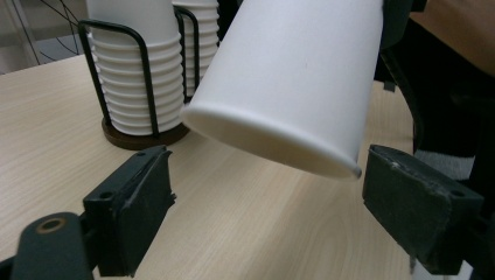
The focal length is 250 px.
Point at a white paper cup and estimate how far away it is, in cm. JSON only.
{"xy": [279, 104], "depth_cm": 8.0}
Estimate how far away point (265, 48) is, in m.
0.086
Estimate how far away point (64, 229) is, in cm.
5.8
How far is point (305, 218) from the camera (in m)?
0.221
